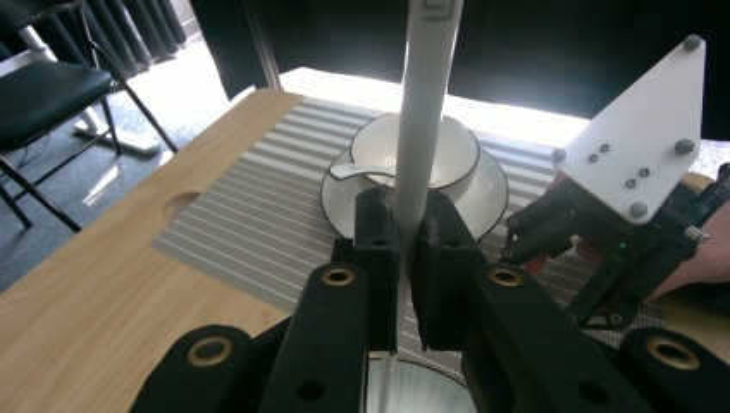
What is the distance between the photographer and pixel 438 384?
23.5 cm

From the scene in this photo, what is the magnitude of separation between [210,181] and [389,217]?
40.0 centimetres

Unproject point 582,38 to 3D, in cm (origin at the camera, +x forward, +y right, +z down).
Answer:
(105.1, 61.6, -47.9)

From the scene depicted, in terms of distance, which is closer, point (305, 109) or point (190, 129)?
point (305, 109)

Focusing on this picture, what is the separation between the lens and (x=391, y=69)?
4.597ft

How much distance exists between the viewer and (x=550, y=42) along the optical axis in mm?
1093

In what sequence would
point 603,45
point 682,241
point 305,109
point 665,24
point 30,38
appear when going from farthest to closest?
point 30,38
point 603,45
point 665,24
point 305,109
point 682,241

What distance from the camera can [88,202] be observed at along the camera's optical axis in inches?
53.78

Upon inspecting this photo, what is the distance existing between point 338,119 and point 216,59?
1.065 meters

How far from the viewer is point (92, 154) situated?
1.568 metres

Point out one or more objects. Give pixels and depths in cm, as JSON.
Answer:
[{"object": "saucer", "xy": [488, 195], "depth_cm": 36.2}, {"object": "white utensil", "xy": [426, 104], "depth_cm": 6.8}]

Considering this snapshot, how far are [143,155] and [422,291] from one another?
172.4cm

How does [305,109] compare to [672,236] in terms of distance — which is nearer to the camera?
[672,236]

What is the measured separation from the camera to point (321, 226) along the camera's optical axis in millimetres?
378

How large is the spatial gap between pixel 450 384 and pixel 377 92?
138.5 cm

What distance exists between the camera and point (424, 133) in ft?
0.237

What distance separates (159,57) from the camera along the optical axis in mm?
2092

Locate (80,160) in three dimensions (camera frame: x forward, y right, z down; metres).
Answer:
(1.538, -1.182, -0.193)
